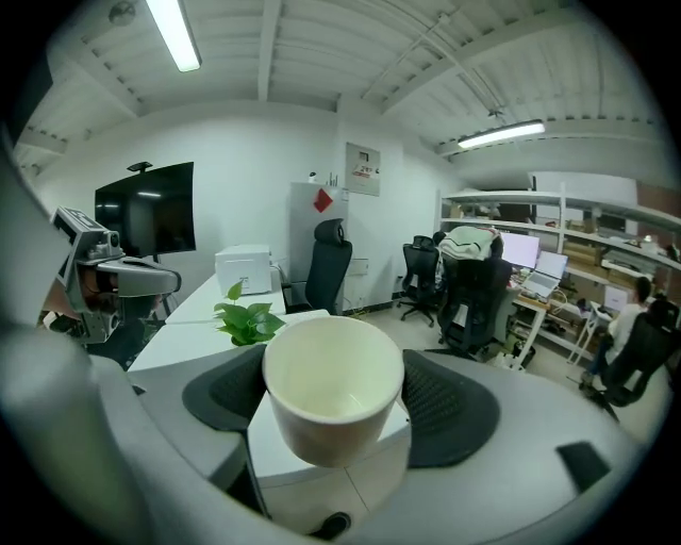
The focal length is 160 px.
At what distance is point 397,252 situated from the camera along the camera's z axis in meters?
2.173

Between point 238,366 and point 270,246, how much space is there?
1.804 metres

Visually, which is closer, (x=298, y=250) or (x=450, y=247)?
(x=450, y=247)

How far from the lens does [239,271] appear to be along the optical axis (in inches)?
32.12

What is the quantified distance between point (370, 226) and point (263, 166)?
4.600ft

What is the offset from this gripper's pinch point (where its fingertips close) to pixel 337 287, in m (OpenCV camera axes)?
(0.033, 0.047, 0.853)

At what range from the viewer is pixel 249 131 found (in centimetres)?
131.5

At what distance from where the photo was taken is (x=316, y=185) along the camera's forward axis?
4.012 feet

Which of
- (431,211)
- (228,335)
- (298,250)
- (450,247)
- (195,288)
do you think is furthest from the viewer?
(431,211)

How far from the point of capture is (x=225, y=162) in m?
1.323

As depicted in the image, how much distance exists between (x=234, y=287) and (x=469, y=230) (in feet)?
3.956

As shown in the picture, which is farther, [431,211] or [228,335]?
[431,211]

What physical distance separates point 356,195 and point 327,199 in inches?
24.09

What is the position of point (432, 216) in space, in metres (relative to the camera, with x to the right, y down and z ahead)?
(1.737, -0.960, 2.487)

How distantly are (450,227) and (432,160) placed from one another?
1.272 metres

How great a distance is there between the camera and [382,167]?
1.749 metres

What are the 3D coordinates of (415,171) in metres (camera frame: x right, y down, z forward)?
(1.285, -1.559, 2.131)

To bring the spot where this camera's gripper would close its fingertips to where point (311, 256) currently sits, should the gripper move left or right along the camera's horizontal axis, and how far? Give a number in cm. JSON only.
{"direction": "left", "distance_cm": 18.3}

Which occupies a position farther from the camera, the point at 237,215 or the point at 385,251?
the point at 385,251

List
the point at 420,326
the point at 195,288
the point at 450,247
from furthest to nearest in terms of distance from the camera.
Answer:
the point at 420,326 > the point at 195,288 > the point at 450,247

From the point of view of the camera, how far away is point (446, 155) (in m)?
2.364

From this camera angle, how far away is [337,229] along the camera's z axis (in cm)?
95.4

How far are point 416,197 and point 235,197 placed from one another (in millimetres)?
2480

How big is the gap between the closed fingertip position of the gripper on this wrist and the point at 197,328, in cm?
75.1

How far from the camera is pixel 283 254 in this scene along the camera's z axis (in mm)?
1780

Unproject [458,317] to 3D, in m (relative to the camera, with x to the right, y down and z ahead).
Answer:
(0.916, 0.342, 0.988)

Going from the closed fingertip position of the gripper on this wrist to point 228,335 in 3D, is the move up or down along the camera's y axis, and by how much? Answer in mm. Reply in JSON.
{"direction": "down", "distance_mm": 198}
